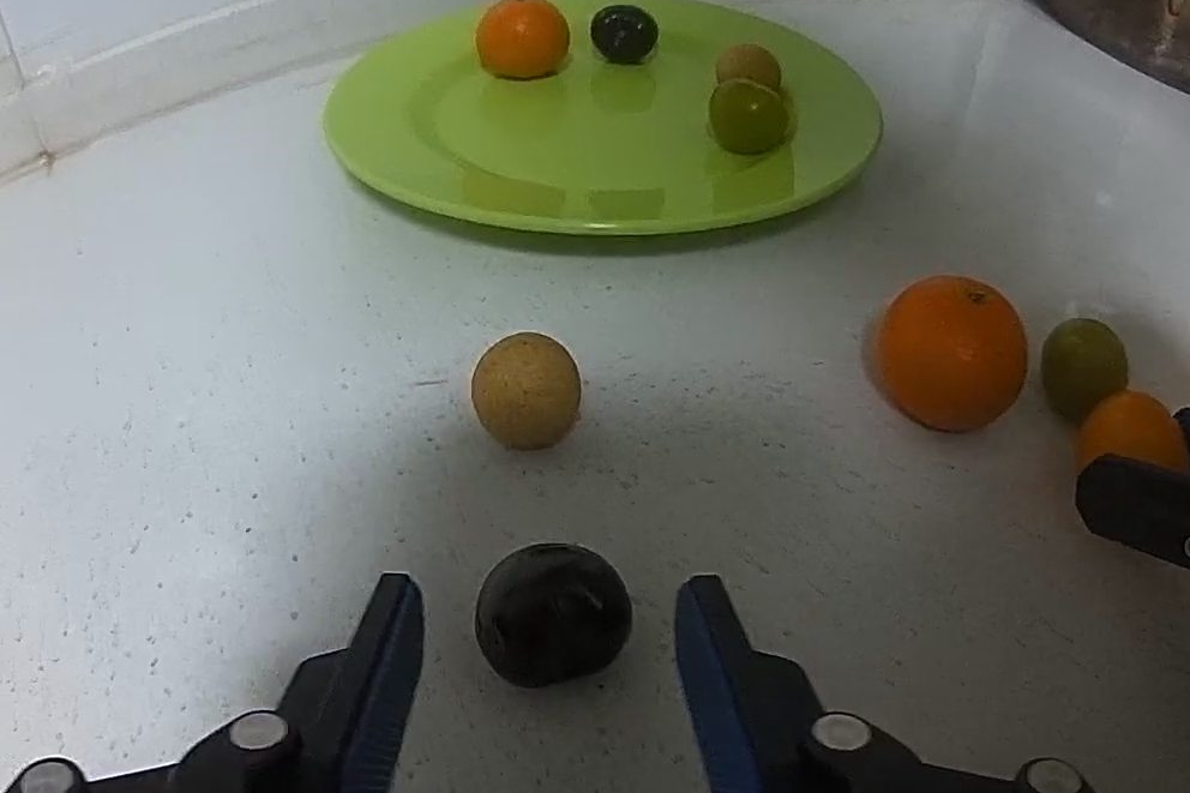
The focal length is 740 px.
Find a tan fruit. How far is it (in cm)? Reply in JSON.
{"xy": [524, 391], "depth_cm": 16.0}
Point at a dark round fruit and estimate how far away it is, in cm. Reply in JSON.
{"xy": [554, 631], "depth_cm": 12.2}
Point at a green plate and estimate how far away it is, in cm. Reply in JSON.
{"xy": [558, 181], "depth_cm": 24.0}
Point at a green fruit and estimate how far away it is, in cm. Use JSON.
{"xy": [1082, 367], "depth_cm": 15.7}
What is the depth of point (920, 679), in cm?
12.9
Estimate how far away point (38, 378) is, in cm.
19.8
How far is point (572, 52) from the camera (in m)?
0.31
